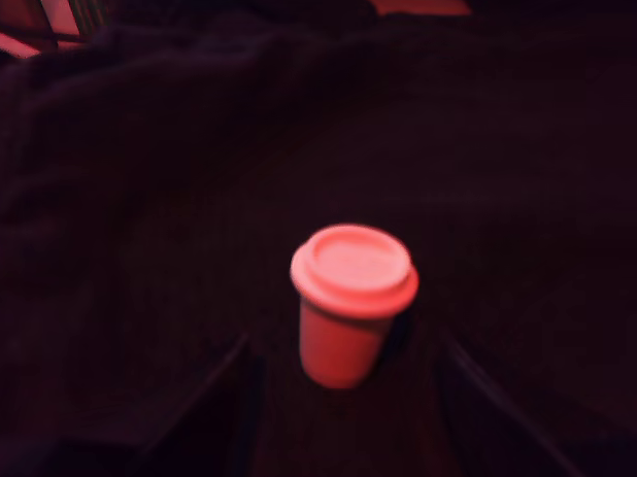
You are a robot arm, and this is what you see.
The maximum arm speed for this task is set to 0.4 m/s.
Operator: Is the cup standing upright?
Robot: Yes, it is upright.
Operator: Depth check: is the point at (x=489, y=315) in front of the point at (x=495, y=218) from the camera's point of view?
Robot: yes
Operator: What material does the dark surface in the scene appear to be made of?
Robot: It appears to be made of fabric.
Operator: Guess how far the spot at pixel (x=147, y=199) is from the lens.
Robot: 19.8 centimeters
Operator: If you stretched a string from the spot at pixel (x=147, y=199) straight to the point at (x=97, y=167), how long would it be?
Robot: 2.3 centimeters
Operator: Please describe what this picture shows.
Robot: Under dim reddish lighting, a small lidded cup stands upright on a dark, cloth-like surface, with blurred gripper fingers visible near the bottom of the view.
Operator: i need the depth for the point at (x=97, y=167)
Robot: 19.1 centimeters
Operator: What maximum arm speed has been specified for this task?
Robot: The specified maximum arm speed is 0.4 m/s.
